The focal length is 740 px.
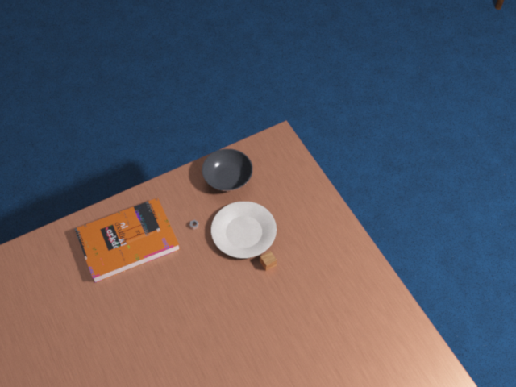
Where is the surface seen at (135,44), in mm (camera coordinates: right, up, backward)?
(-494, 597, -2953)

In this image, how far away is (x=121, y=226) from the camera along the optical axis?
1761mm

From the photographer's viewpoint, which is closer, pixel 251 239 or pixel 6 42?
pixel 251 239

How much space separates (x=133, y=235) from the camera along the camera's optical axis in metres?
1.75

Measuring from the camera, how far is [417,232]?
2.49 m

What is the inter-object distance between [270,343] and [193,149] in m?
1.19

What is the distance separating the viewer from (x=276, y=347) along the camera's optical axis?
1622mm

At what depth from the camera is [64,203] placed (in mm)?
2550

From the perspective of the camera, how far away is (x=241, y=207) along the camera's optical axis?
1802 mm

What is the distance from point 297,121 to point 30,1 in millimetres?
1272

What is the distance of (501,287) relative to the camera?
2.38 metres

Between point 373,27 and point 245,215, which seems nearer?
point 245,215

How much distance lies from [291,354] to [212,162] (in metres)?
0.54

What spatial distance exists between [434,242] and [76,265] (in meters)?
1.26

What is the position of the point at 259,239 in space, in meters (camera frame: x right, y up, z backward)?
(0.003, -0.111, -1.763)

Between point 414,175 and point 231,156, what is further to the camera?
point 414,175

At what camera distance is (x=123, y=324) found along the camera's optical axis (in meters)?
1.65
